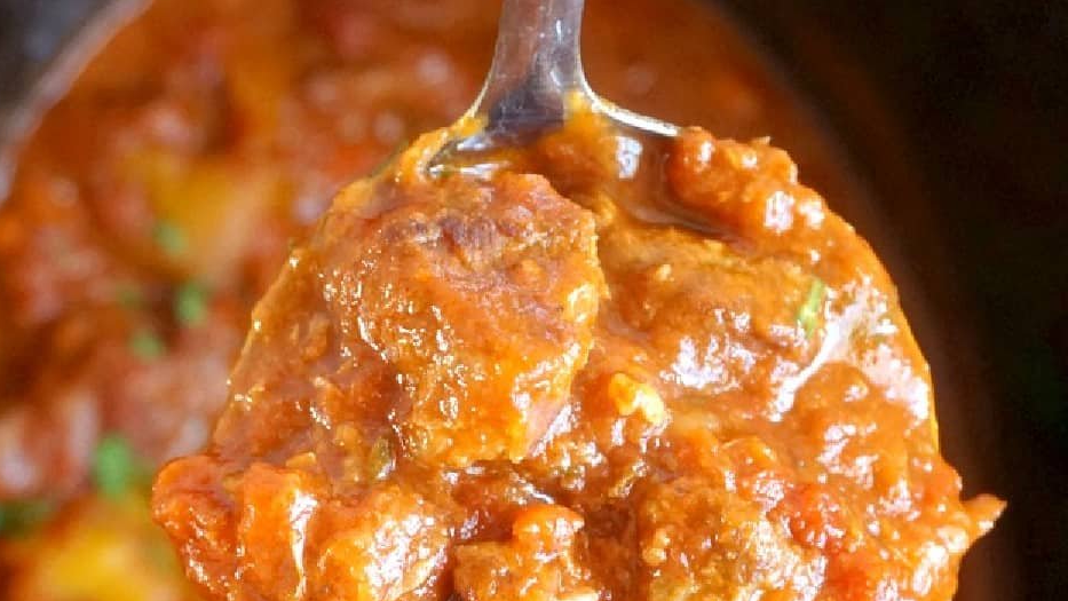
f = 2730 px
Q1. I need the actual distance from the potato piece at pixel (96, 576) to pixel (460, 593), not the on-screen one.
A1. About 14.7 cm

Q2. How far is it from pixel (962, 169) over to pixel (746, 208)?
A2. About 13.3 cm

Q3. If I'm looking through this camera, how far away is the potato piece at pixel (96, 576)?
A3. About 47.8 cm

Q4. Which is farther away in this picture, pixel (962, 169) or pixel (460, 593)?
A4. Pixel (962, 169)

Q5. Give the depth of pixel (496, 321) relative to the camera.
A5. About 33.7 cm

